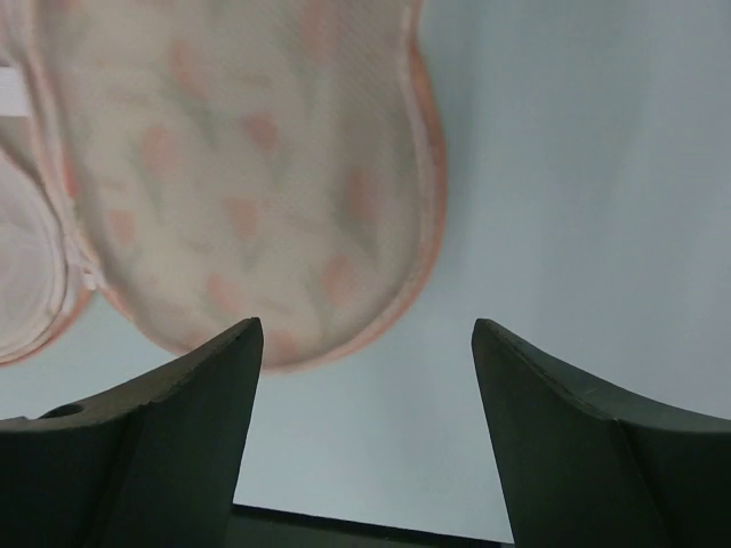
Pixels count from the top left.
which nearer the spot at pixel (291,462) or the spot at pixel (587,80): The spot at pixel (587,80)
the spot at pixel (318,177) camera distance: 23 cm
the spot at pixel (587,80) ↔ the spot at pixel (291,462) distance: 29 cm
the spot at pixel (689,301) distance from viewpoint: 23 cm
